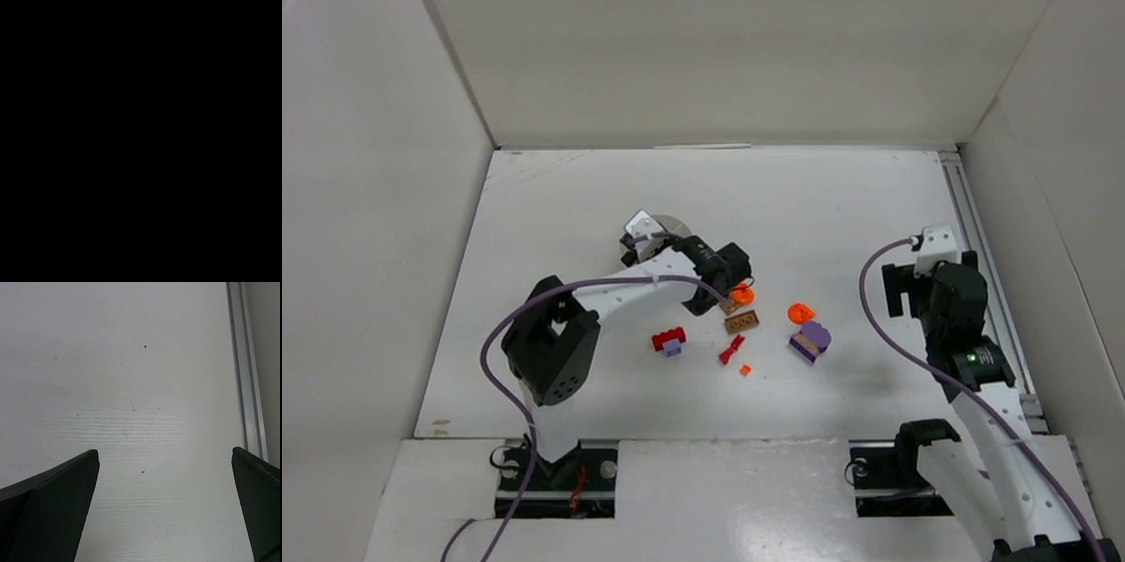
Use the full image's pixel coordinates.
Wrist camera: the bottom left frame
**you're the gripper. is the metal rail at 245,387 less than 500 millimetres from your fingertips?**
Yes.

